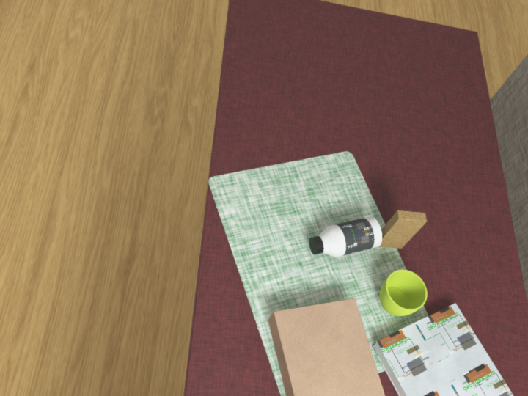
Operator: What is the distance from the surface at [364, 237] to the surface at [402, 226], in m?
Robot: 0.064
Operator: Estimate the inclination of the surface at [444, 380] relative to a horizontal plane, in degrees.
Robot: 0
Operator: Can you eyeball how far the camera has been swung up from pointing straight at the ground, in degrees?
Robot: 32
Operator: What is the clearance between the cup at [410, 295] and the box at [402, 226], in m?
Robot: 0.065
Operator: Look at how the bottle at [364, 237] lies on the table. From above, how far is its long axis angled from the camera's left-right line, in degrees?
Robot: 19
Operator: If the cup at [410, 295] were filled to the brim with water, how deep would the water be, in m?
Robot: 0.049
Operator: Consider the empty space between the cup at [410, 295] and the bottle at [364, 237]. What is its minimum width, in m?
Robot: 0.059
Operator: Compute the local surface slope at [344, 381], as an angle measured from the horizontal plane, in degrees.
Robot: 0
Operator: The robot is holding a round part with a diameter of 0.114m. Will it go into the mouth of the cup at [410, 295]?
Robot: no
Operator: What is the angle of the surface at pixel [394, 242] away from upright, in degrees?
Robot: 0
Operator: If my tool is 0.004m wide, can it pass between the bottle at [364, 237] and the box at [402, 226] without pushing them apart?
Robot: yes
